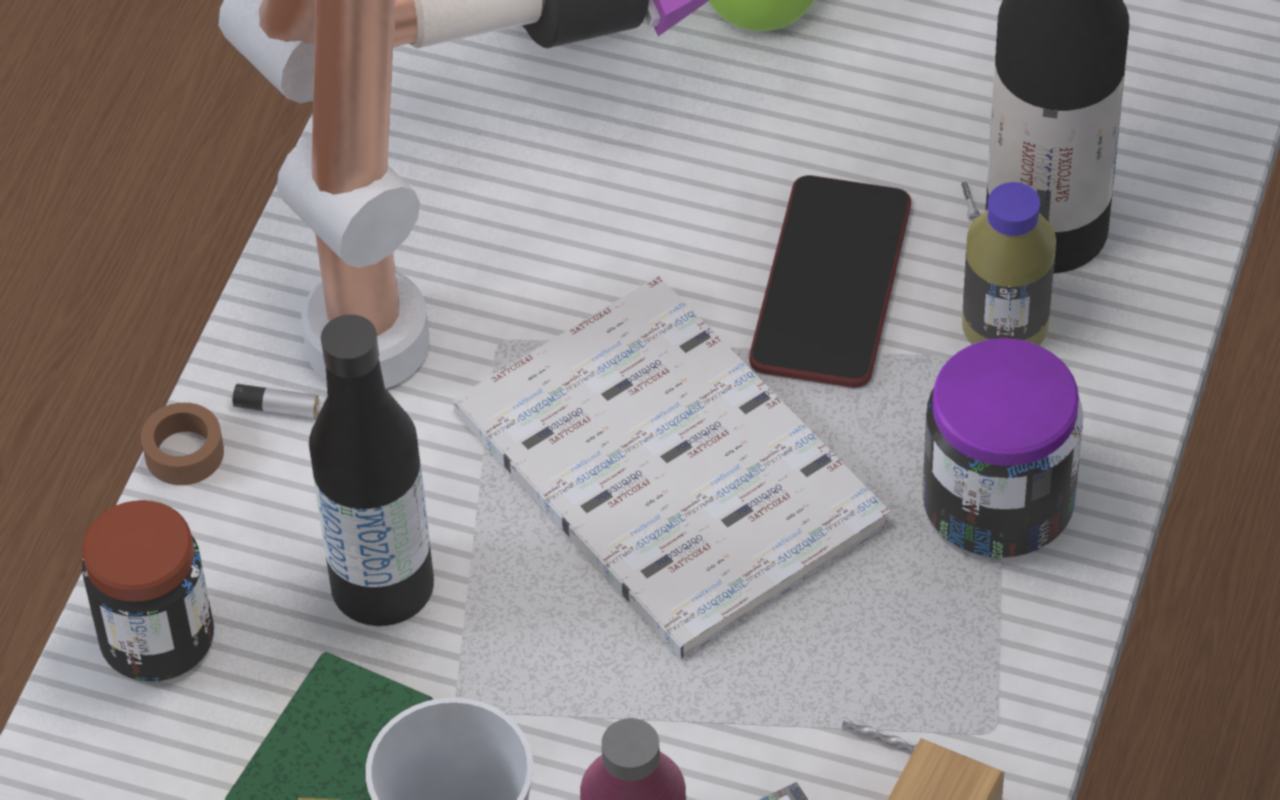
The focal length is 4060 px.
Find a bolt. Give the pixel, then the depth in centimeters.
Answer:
(968,198), 249.8 centimeters

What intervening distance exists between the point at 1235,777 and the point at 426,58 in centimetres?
89.6

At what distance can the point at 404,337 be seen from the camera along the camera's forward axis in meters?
2.407

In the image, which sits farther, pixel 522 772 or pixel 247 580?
pixel 247 580

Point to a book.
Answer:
(671, 465)

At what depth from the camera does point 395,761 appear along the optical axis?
2.181 metres

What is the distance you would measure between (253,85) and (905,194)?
3.685 feet

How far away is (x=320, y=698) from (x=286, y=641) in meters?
0.078

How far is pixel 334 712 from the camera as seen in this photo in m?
2.246

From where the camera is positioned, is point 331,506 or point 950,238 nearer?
point 331,506

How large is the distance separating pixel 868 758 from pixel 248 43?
1.766 feet

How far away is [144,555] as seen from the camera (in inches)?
88.27

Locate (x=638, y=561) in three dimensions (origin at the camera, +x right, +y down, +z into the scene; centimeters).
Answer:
(-0.1, 9.3, 233.1)

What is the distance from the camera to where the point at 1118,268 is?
2.469 meters

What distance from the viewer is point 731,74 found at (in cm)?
257.2

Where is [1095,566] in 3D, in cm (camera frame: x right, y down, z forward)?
(26.2, 9.6, 233.7)

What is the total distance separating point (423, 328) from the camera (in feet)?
7.932

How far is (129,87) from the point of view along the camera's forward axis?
349.7cm

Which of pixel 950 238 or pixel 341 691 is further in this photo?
pixel 950 238
